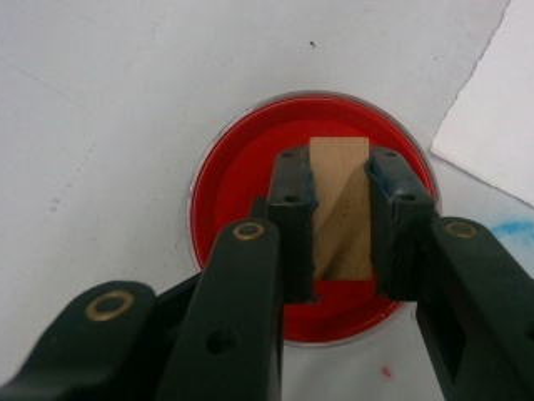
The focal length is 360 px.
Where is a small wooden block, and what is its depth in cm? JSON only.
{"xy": [337, 154], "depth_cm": 9.7}
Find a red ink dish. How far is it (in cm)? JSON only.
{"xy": [276, 127], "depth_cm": 11.5}
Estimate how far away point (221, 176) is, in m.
0.11
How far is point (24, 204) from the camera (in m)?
0.13
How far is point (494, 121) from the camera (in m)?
0.12
